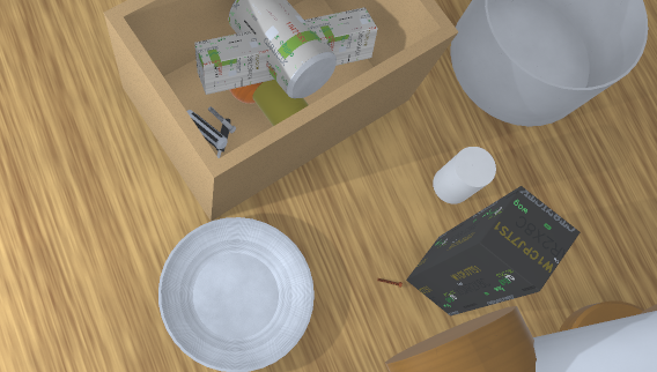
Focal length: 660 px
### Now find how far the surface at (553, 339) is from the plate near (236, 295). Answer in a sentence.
As the crow flies, the plate near (236, 295) to the surface at (553, 339) is 38.3 cm.

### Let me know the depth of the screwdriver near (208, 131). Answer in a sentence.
In this image, the depth of the screwdriver near (208, 131) is roughly 75.9 cm.

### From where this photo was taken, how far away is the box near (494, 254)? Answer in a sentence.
In camera coordinates, the box near (494, 254) has a depth of 59.4 cm.

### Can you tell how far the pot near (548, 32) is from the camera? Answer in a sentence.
Relative to the camera, the pot near (548, 32) sits at a depth of 93.0 cm.

